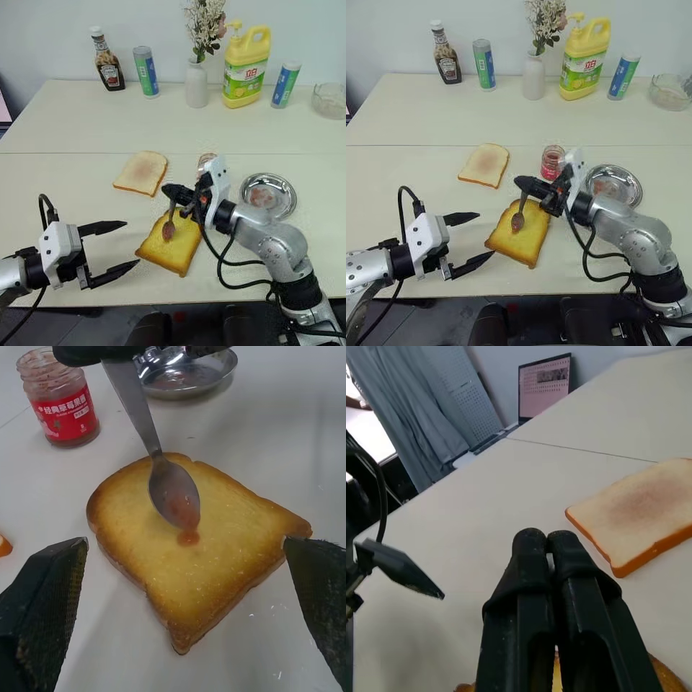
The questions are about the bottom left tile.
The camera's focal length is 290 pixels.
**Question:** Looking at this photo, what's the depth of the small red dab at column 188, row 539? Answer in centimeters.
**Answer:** 17.7

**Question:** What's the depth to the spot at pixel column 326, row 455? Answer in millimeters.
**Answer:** 247

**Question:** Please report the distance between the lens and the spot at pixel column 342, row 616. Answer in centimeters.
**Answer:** 7.2

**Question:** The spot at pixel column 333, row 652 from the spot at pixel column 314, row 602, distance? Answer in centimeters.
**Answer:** 1.4

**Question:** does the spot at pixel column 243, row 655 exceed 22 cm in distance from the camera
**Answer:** nope

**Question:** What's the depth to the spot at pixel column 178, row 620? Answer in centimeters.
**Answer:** 14.7

